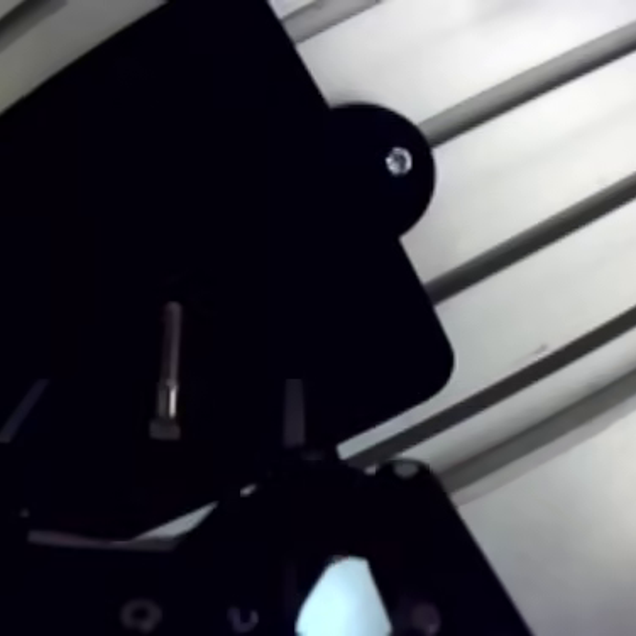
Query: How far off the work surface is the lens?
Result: 8 in
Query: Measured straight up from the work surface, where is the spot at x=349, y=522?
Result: 4 in
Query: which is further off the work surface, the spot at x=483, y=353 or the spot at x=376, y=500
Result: the spot at x=376, y=500
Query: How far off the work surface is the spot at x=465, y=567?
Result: 5 in
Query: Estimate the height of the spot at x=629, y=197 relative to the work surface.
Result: 0 in
